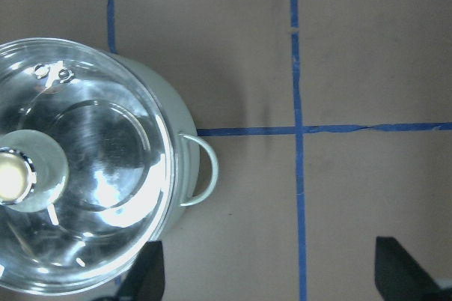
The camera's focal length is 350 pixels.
(1) Relative to the gripper, is the pot @ (100,144) on the left?
Solution: yep
(2) How far forward is the pot @ (100,144), measured from the fingertips along where the gripper points (centimetres)?
Solution: 25.9 centimetres
(3) In the gripper frame, how far must I translate up or down so I'm aligned with the pot @ (100,144) (centimetres)?
Solution: up: 0.2 centimetres
